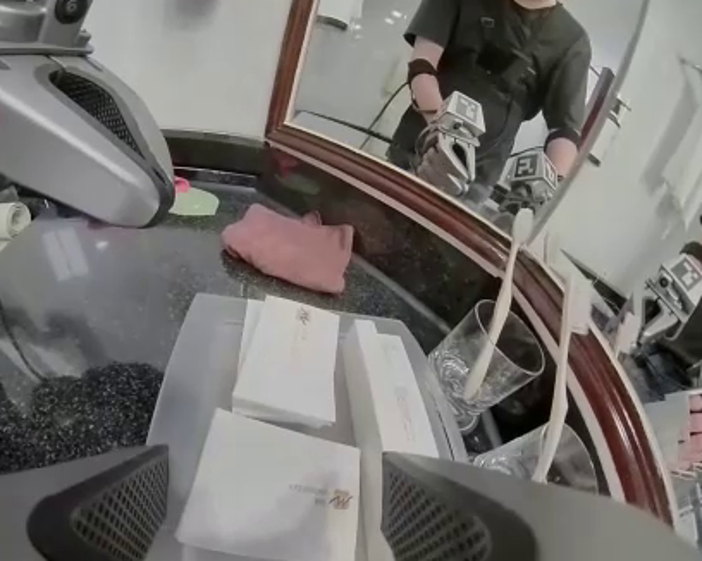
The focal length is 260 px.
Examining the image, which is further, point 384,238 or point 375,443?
point 384,238

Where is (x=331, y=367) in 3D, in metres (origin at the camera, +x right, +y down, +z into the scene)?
(-0.010, 0.050, 0.144)

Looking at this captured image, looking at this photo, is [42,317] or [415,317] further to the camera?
[415,317]

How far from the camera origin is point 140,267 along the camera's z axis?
22.3cm

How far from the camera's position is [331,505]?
100 millimetres

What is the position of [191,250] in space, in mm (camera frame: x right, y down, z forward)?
(-188, -42, 275)

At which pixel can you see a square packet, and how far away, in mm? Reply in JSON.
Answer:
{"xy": [277, 486], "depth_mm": 97}

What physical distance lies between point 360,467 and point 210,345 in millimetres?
119

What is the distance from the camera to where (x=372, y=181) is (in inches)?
13.16

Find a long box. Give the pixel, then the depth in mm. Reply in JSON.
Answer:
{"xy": [387, 382], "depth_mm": 160}

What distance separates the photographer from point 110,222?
0.236 feet

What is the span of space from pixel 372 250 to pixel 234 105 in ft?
1.02

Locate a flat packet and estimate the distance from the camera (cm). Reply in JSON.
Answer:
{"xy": [291, 357], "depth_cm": 13.7}

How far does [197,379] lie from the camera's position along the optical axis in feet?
0.40

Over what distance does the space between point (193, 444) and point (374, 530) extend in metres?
0.10

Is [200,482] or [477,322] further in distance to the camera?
[477,322]

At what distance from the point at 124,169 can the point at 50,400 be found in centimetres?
18.6

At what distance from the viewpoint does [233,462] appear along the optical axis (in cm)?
9.5

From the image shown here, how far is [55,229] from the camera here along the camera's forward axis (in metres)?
0.21

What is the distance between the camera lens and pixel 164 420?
95mm
